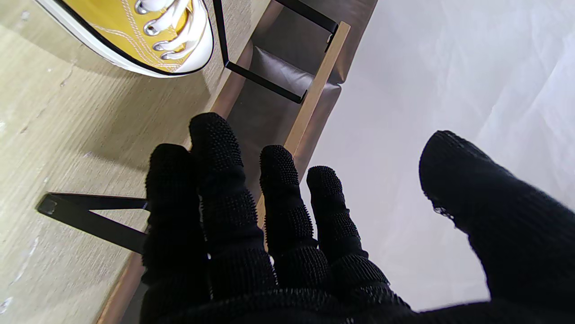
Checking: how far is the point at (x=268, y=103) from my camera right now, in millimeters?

approximately 508 millimeters

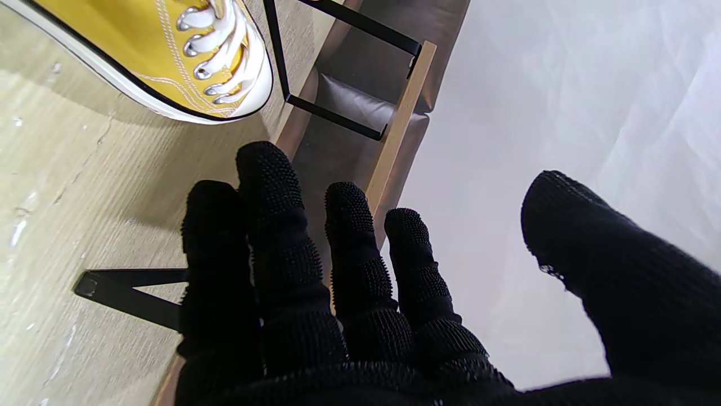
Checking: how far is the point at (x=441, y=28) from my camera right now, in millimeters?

approximately 552 millimeters

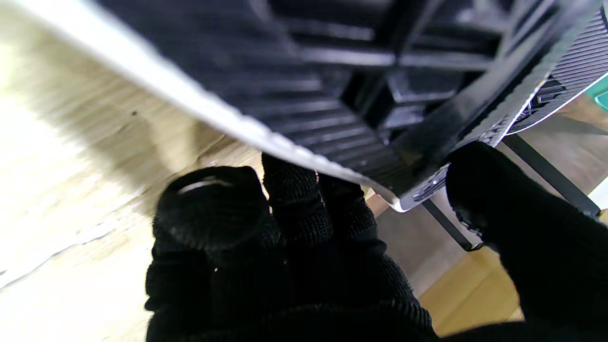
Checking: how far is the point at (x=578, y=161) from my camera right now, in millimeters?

approximately 422 millimeters

